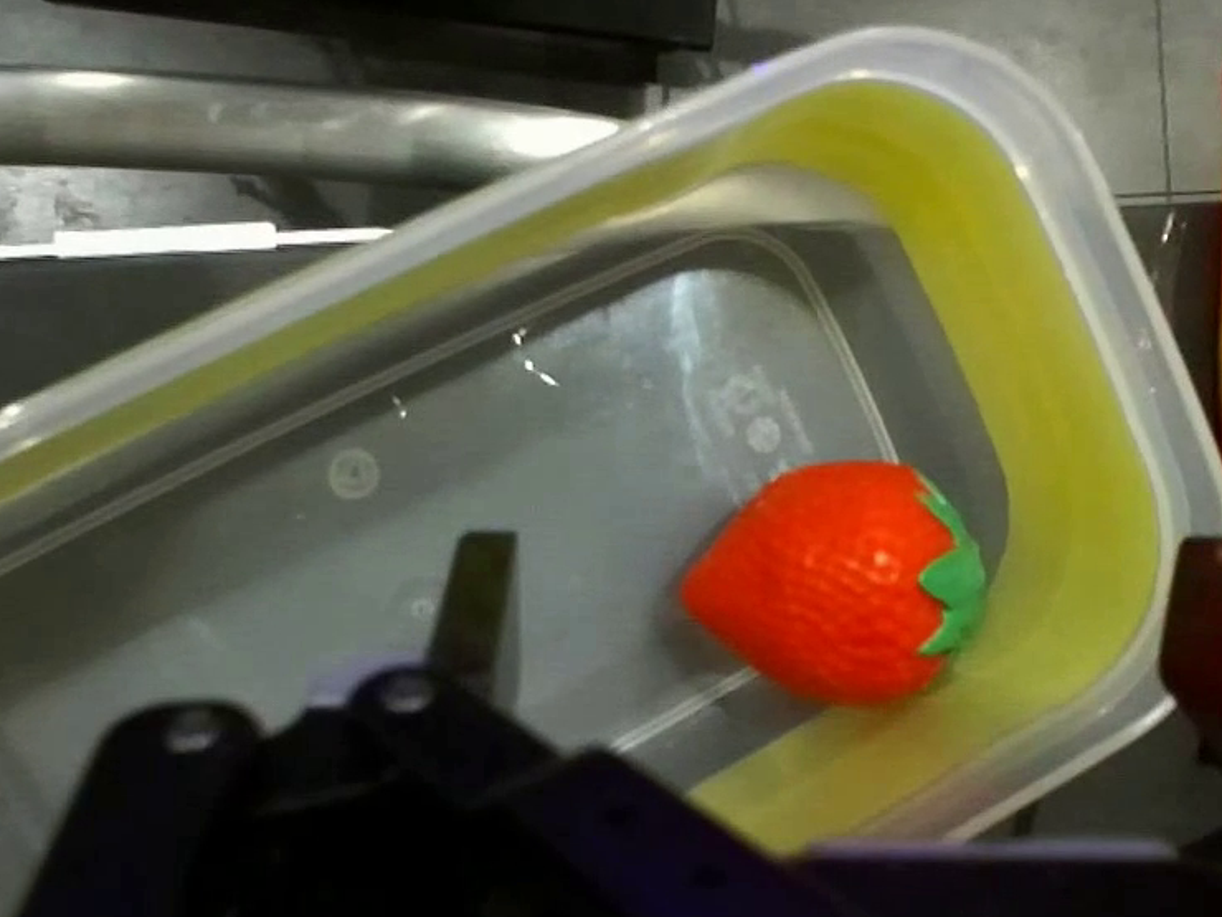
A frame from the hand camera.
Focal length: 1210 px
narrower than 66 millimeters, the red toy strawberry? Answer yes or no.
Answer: Yes
